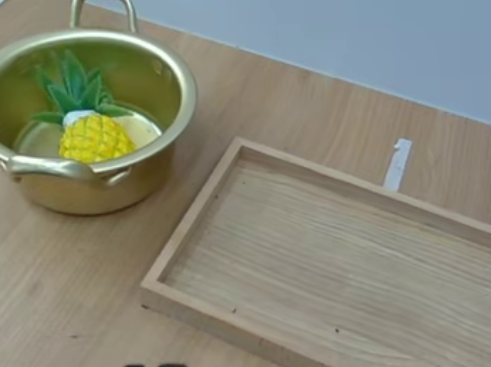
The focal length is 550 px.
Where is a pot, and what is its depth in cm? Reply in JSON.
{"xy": [148, 78], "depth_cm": 45.4}
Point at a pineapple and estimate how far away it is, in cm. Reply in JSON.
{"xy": [94, 136], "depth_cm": 39.2}
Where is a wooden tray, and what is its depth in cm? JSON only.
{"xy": [422, 309], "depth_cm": 37.4}
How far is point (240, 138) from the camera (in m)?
0.447
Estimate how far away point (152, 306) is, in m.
0.371
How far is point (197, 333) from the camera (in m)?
0.364
